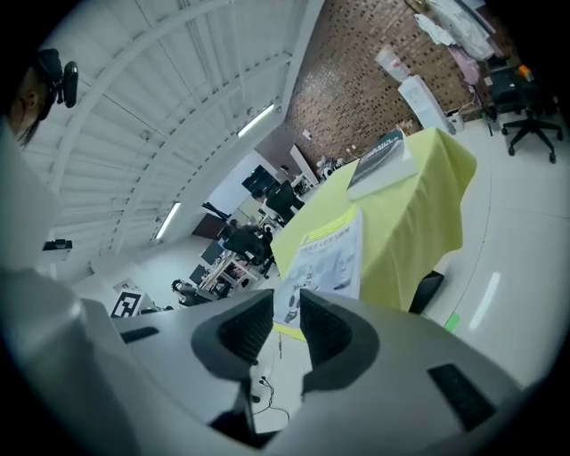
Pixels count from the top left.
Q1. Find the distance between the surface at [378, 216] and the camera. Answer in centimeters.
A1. 23 cm

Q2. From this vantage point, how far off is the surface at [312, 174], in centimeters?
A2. 505 cm

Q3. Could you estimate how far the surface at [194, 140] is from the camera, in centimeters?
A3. 218 cm

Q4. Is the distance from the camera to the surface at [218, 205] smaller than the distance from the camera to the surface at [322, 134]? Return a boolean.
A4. false

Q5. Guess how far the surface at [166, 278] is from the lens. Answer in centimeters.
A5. 280 cm

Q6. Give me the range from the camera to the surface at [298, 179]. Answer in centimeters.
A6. 469 cm

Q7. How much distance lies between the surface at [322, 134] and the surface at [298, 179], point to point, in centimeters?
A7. 176 cm

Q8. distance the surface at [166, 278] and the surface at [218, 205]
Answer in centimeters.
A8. 487 cm

